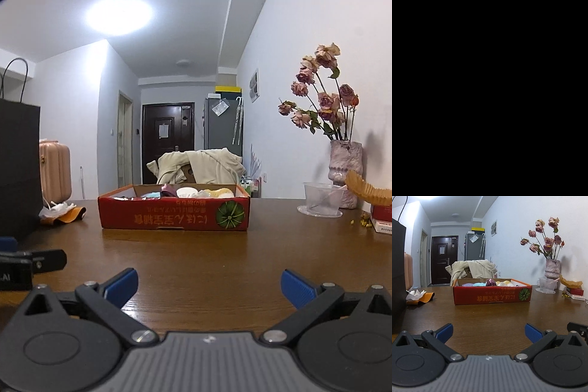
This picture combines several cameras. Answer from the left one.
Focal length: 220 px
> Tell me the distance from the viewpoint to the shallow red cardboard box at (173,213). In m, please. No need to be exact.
0.45m
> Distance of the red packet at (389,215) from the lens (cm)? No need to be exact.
41cm
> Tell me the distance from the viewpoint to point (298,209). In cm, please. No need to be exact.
63cm
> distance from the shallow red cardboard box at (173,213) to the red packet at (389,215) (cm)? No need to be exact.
53cm
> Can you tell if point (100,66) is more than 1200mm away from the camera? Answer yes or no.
yes
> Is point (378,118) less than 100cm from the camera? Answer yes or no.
yes
